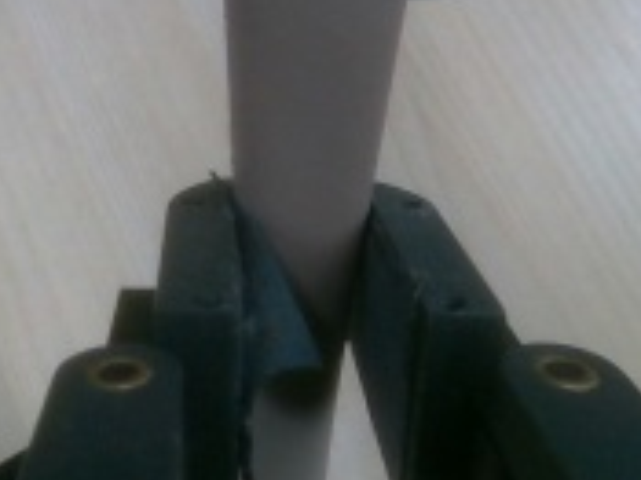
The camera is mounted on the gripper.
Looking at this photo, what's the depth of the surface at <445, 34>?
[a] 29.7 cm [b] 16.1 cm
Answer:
a
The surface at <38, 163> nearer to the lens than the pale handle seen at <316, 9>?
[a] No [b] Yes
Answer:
a
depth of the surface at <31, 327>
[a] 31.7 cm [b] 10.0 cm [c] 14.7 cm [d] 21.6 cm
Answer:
d
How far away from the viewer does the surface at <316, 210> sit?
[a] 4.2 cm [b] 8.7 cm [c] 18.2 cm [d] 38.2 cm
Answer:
b
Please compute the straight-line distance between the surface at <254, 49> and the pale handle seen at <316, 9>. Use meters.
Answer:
0.007 m.
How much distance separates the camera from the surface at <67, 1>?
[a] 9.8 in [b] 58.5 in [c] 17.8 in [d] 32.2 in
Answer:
a
